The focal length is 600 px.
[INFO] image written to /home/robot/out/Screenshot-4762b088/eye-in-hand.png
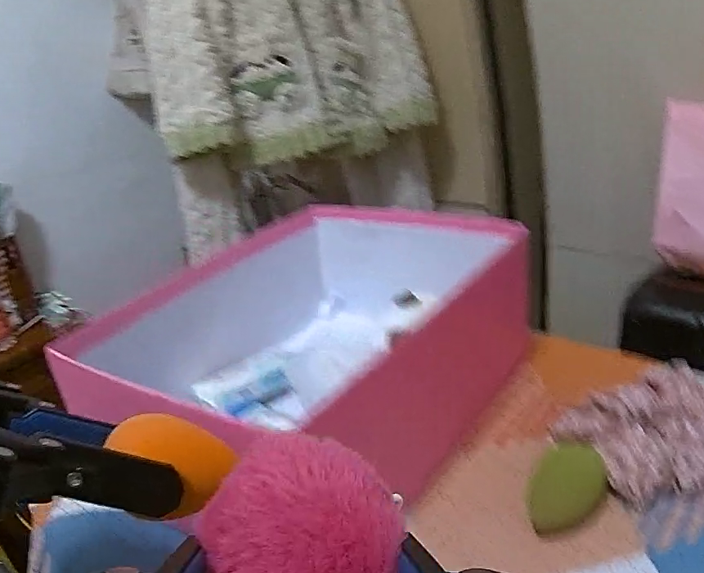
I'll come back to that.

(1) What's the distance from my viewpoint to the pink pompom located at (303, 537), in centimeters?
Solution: 12.1 centimetres
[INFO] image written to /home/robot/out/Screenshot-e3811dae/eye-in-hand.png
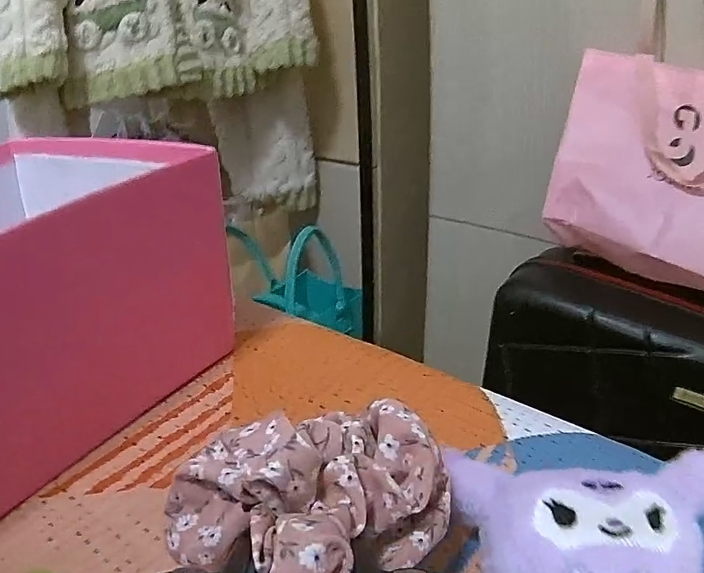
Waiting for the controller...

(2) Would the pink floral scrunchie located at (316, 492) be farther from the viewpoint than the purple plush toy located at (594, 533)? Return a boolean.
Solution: False
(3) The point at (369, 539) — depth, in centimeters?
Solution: 13.0 centimetres
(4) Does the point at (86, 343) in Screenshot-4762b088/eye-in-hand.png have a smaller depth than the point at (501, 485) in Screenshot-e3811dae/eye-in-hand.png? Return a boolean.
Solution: False
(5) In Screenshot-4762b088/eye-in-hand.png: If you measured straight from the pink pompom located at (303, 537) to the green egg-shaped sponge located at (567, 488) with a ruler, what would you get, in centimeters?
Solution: 22.6 centimetres
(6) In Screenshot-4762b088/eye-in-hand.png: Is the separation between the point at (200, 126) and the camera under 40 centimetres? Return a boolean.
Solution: False
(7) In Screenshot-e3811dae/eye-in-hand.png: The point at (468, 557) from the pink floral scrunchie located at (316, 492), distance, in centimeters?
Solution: 9.6 centimetres
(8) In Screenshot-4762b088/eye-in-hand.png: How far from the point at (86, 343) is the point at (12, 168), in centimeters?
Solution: 121.5 centimetres
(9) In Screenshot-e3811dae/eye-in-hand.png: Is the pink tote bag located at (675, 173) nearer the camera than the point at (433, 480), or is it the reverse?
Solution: The point at (433, 480)
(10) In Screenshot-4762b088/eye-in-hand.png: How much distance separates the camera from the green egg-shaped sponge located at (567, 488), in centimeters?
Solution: 30.0 centimetres
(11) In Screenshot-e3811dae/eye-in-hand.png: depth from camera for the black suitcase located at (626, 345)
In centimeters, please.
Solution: 66.2 centimetres
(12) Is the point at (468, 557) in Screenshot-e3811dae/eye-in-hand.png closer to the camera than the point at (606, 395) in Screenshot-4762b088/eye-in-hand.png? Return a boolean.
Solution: True
